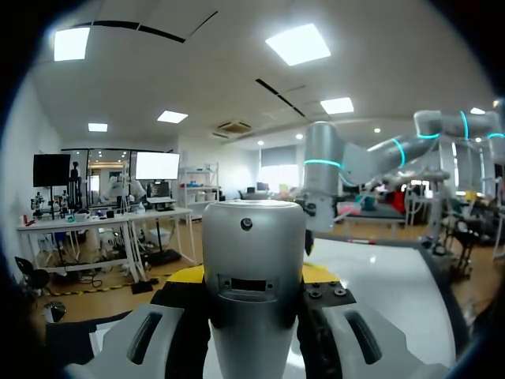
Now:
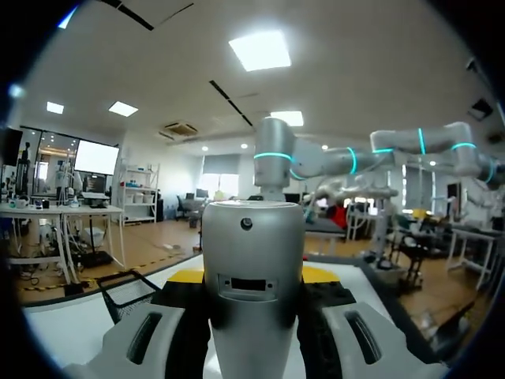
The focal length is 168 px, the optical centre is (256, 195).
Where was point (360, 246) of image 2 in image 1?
[418, 231]
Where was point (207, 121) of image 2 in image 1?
[259, 117]
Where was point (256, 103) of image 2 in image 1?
[305, 94]
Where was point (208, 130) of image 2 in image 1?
[262, 125]
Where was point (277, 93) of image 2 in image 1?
[323, 82]
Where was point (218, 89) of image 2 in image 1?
[266, 86]
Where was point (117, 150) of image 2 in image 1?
[178, 156]
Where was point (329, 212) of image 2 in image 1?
[388, 196]
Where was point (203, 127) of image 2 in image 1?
[256, 123]
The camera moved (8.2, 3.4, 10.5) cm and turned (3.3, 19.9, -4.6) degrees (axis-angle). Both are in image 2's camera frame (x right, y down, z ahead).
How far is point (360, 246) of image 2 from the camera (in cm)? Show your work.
Match in image 1: (418, 231)
Lens distortion: too large to triangulate
Estimated depth ≈ 331.7 cm
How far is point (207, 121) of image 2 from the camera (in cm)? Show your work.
Match in image 1: (259, 117)
Lens distortion: too large to triangulate
Estimated depth ≈ 346.2 cm
